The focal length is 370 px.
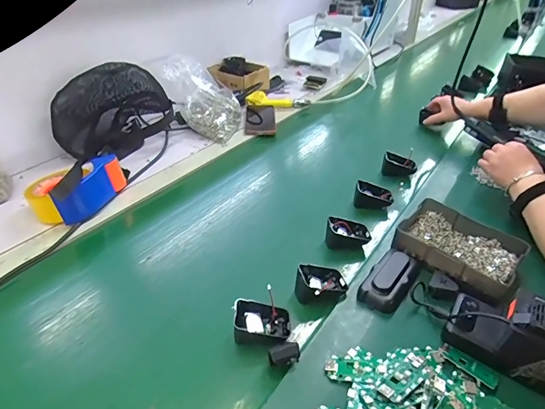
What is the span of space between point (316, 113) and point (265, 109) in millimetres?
146

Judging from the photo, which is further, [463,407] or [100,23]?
[100,23]

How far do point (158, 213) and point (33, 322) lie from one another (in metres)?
0.280

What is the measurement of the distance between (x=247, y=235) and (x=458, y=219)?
0.345 m

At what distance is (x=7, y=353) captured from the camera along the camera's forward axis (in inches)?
22.32

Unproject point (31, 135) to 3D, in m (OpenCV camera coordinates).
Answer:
(-0.522, -0.149, 0.808)

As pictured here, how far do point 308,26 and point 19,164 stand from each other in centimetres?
109.2

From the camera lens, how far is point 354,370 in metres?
0.409

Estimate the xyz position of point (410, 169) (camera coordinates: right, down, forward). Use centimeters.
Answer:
(28.2, -7.1, 76.0)

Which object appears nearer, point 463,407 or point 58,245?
point 463,407

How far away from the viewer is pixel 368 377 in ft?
1.309

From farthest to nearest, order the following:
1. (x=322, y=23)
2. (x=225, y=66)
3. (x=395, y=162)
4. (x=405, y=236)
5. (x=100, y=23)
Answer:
(x=322, y=23) → (x=225, y=66) → (x=100, y=23) → (x=395, y=162) → (x=405, y=236)

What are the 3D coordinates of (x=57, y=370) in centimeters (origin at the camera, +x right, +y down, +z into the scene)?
(-34.4, 26.6, 59.8)

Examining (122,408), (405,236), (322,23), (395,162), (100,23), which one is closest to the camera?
(405,236)

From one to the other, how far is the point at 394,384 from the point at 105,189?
548 millimetres

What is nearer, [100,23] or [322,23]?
[100,23]

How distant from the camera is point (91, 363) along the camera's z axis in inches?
24.46

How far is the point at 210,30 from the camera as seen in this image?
1.136 metres

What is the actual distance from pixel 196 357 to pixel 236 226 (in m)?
0.251

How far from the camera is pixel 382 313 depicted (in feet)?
1.580

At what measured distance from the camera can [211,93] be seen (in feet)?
2.996

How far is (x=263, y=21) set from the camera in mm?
1243

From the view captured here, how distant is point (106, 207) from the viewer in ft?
2.223
